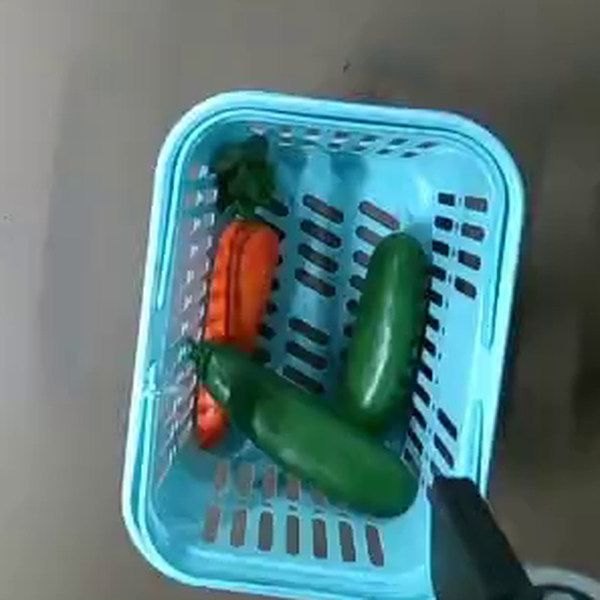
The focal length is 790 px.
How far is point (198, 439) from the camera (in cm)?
56.7
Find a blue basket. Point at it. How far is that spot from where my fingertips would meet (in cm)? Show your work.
Where the fingertips would meet: at (206, 483), depth ≈ 15.6 cm
Blue basket: at (221, 520), depth ≈ 48.5 cm
Ahead = object depth - fingertip depth = 48.5 - 15.6 = 32.9 cm
Right of the fingertips ≈ -0.9 cm
Down from the fingertips ≈ 13.9 cm
Total distance = √(ahead² + right² + down²) = √(32.9² + (-0.9)² + 13.9²) = 35.7 cm
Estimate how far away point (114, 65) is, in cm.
57.8
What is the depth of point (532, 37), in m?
0.562
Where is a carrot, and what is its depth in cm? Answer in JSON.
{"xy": [249, 245], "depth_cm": 53.7}
